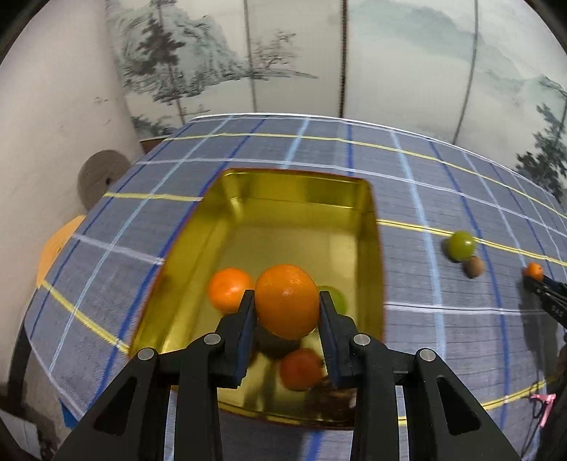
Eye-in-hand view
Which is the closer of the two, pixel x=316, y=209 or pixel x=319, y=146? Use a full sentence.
Looking at pixel x=316, y=209 and pixel x=319, y=146, what sits nearer the lens is pixel x=316, y=209.

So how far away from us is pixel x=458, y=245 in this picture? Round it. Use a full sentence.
The camera is separated from pixel x=458, y=245 by 0.20 meters.

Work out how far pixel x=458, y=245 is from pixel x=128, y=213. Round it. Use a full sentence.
Going straight from pixel x=458, y=245 to pixel x=128, y=213 covers 0.46 meters.

